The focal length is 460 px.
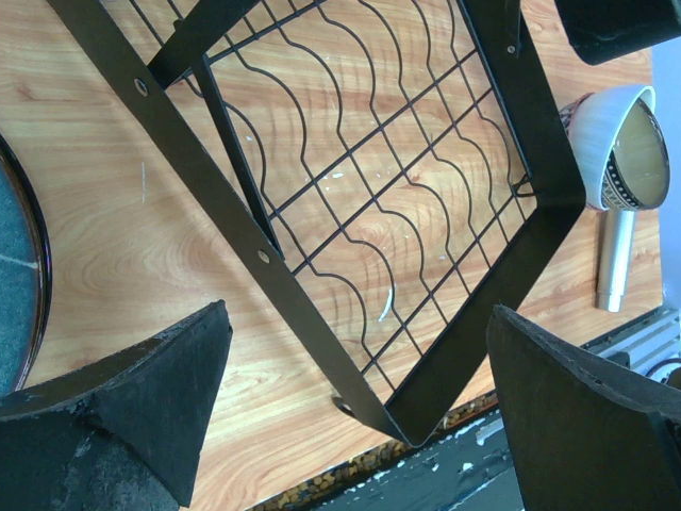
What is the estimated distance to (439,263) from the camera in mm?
389

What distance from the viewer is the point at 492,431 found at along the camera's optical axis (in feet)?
1.444

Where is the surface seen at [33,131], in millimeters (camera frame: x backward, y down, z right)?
(-232, -61, -151)

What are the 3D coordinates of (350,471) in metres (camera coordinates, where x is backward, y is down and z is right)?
(-0.351, 0.166, 0.008)

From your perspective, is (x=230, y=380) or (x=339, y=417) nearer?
(x=230, y=380)

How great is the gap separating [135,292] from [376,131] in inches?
7.87

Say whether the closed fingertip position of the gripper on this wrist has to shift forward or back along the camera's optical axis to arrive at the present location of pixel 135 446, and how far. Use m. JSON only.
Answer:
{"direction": "back", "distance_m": 0.063}

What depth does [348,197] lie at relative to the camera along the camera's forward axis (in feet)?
1.115

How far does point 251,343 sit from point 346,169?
14.0cm

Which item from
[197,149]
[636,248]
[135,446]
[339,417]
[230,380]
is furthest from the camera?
[636,248]

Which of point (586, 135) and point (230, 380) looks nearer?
point (230, 380)

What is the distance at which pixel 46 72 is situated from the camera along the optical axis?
0.235 m

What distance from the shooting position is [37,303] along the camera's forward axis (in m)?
0.184

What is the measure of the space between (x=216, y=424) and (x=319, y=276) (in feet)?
0.381

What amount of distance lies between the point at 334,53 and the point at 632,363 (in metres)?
0.589

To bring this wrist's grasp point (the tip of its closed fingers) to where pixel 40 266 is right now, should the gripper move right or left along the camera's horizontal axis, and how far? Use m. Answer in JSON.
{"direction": "left", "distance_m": 0.123}

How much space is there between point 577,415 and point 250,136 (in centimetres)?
25.7

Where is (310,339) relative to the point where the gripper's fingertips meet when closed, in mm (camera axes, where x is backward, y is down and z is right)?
(-131, 32, -24)

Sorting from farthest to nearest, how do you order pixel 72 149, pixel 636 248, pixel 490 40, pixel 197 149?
1. pixel 636 248
2. pixel 490 40
3. pixel 72 149
4. pixel 197 149

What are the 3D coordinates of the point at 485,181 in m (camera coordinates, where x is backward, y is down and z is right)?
(-0.407, -0.066, 0.131)

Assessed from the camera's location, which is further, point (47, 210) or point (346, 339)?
point (346, 339)

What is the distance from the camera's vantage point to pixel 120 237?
0.255 m

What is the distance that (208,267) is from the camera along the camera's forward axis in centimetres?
28.1

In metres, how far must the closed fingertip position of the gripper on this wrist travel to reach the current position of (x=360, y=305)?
0.198

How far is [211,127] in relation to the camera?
28.2cm

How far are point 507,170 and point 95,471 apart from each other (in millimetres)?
413

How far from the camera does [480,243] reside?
0.408m
